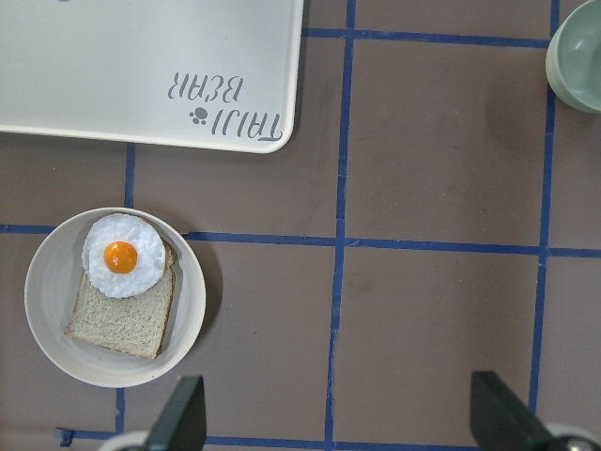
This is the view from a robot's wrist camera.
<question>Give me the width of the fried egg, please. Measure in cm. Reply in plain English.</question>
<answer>Side to side, the width of the fried egg is about 9.2cm.</answer>
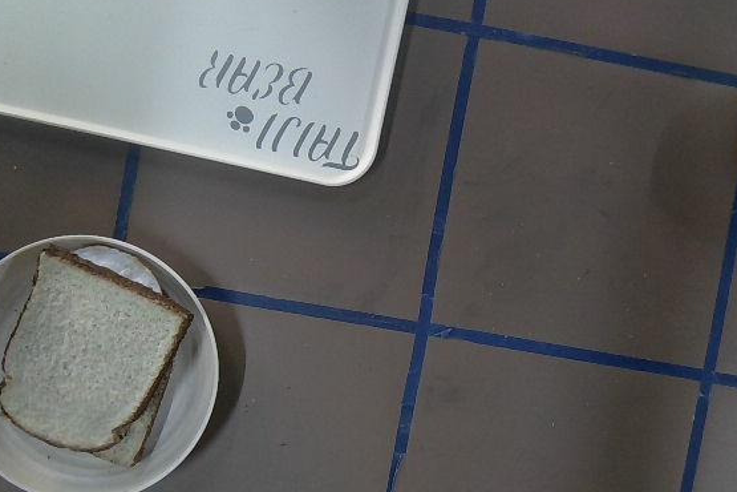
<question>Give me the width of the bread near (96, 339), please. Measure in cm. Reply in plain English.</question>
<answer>Side to side, the width of the bread near (96, 339) is about 10.8cm.</answer>
